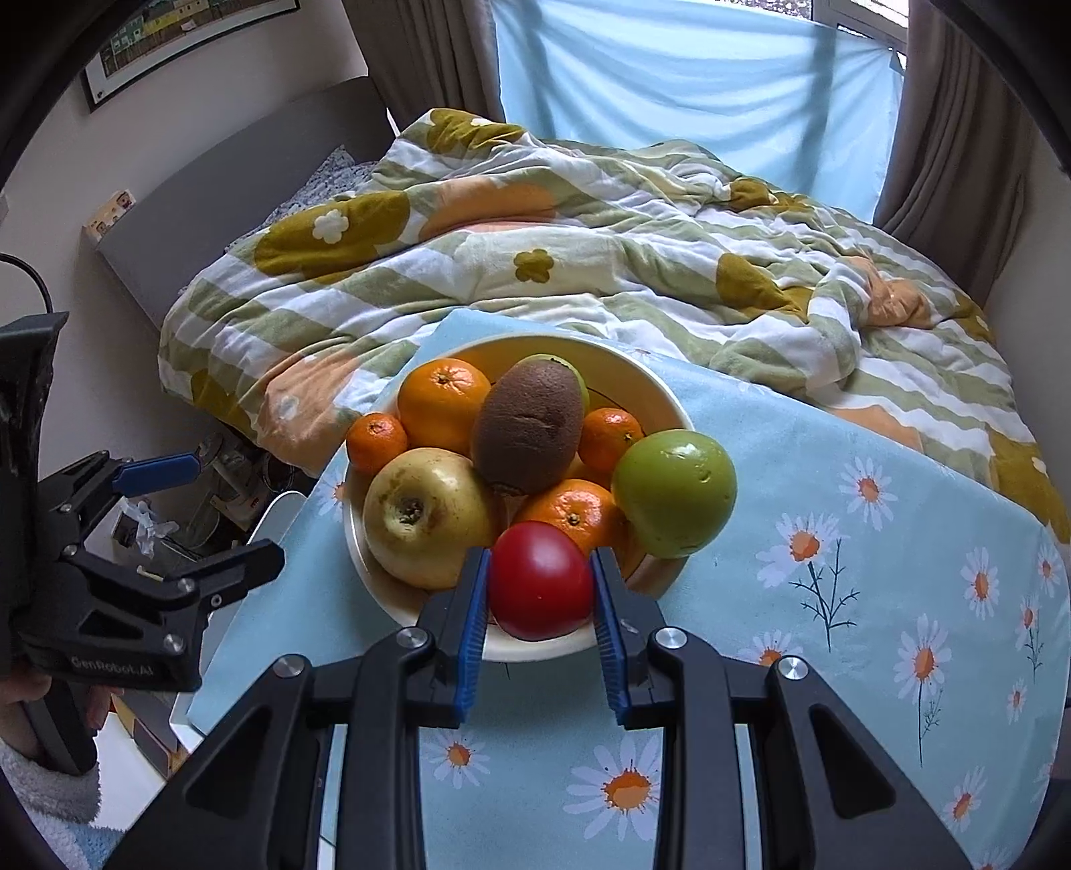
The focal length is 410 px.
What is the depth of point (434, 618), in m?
0.083
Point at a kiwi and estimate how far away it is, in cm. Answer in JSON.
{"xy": [528, 427], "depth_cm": 17.7}
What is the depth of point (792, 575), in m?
0.198
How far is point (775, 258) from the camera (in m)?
0.633
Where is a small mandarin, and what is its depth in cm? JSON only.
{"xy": [377, 444], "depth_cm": 21.0}
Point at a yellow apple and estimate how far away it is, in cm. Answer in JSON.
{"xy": [428, 515], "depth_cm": 17.3}
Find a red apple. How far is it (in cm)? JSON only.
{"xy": [542, 579], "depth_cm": 10.2}
